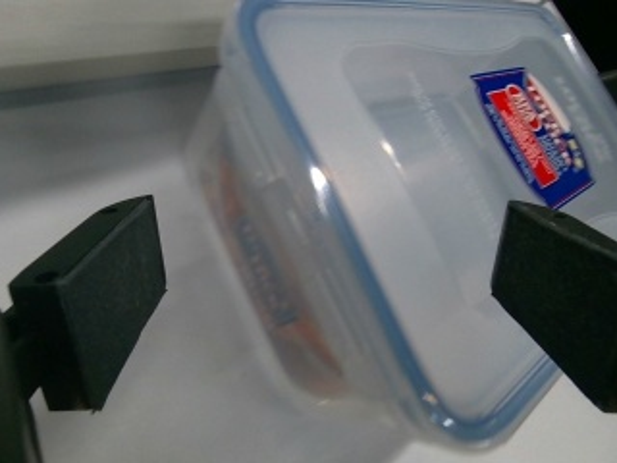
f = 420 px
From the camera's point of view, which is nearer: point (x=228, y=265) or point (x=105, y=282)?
Point (x=105, y=282).
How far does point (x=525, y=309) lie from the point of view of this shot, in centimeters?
Approximately 9.3 cm.
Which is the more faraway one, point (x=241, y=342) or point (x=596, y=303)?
Point (x=241, y=342).
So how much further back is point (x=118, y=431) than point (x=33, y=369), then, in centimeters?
Approximately 4.7 cm.
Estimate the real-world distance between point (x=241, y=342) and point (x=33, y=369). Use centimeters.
Approximately 7.9 cm.
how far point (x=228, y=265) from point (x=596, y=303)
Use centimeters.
Approximately 10.8 cm.
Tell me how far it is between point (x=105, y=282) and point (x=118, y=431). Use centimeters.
Approximately 6.1 cm.
